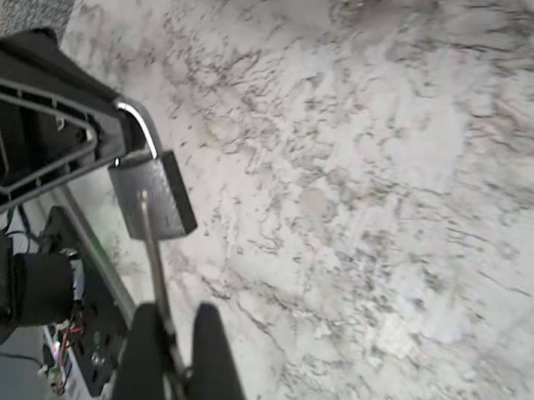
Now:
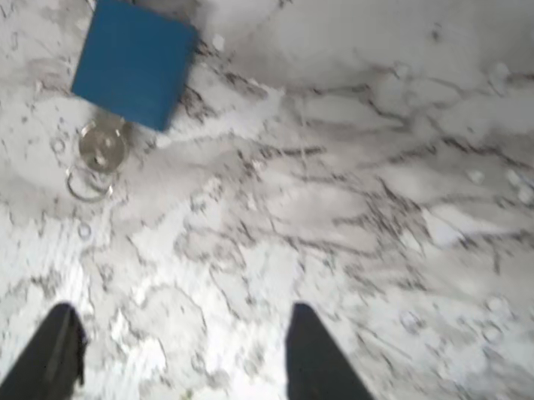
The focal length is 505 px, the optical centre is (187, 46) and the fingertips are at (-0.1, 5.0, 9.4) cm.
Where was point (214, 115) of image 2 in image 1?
out of view
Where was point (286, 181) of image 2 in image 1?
[459, 10]
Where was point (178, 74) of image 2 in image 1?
out of view
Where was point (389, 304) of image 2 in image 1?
[518, 82]
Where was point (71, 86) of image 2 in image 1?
out of view
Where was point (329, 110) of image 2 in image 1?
out of view
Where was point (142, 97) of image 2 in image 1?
out of view
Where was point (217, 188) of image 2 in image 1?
[416, 18]
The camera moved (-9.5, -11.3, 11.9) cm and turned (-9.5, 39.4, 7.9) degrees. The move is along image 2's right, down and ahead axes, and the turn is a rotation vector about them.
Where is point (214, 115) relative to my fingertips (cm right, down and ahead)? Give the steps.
Same point in image 1: out of view, so can't triangulate
Depth by eye ≈ 17.4 cm
Right of the camera ≈ 0.9 cm
Down from the camera ≈ 2.2 cm
Offset = (right, down, depth) − fingertips = (0.9, 2.2, 17.4) − (-0.1, 5.0, 9.4) = (1.0, -2.8, 8.0) cm
Is that point where the fingertips would close? no
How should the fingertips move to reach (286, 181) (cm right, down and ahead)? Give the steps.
Same point in image 1: (459, 10)
Lens distortion: small
Without the rotation = (459, 10) rotated by (9.5, -39.4, -7.9) degrees = (78, -82)
Disparity in y = -82 − 181 = -263 px
Pixels from centre = -82 − 46 = -128 px
Depth = (focal length × move down − pixels from centre × move ahead) / disparity = (505 × (-11.3) − (-128) × 11.9) / (-263) = (-5706.5 − (-1523.2)) / (-263) = -4183.3 / (-263) = 15.9 cm
Right of the camera ≈ 3.1 cm
Down from the camera ≈ 4.0 cm
Offset = (right, down, depth) − fingertips = (3.1, 4.0, 15.9) − (-0.1, 5.0, 9.4) = (3.2, -1.0, 6.5) cm
Is that point where the fingertips would close? no
